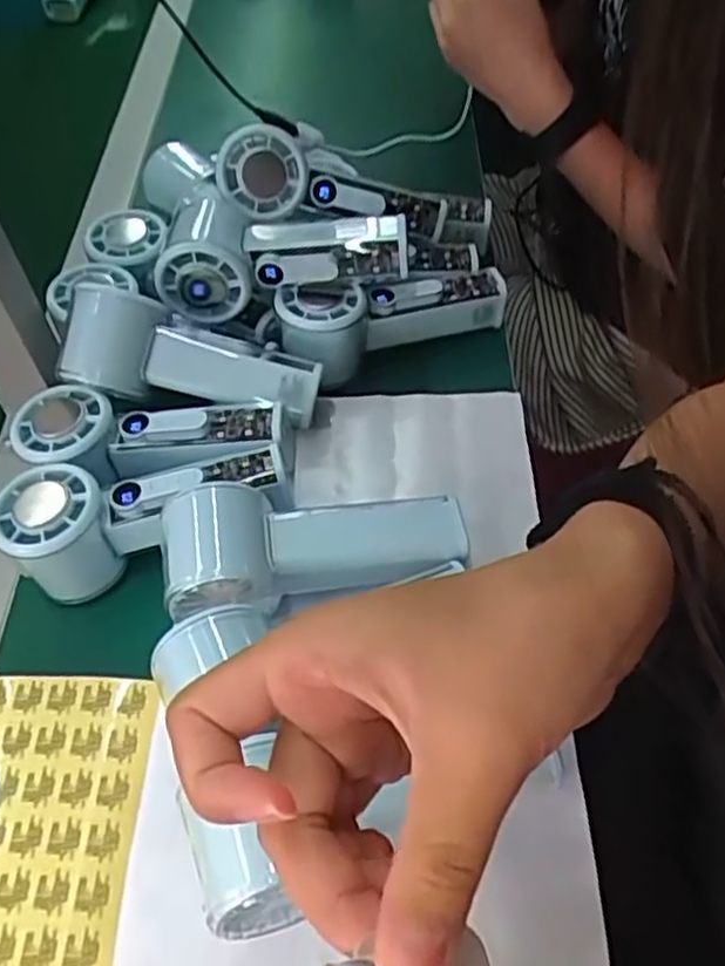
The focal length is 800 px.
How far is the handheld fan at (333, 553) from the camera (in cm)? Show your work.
Opposite edges: (162, 557), (463, 519)
Actual size ≈ 15.9 cm
Size in pixels = √((463 - 162)² + (557 - 519)²) = 303 px
Depth = focal length · actual size / size in pixels = 800 · 15.9 / 303 = 42.0 cm
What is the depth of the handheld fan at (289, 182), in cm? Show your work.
Opposite edges: (216, 158), (486, 252)
Actual size ≈ 20.0 cm
Size in pixels = √((486 - 216)² + (252 - 158)²) = 286 px
Depth = focal length · actual size / size in pixels = 800 · 20.0 / 286 = 55.9 cm
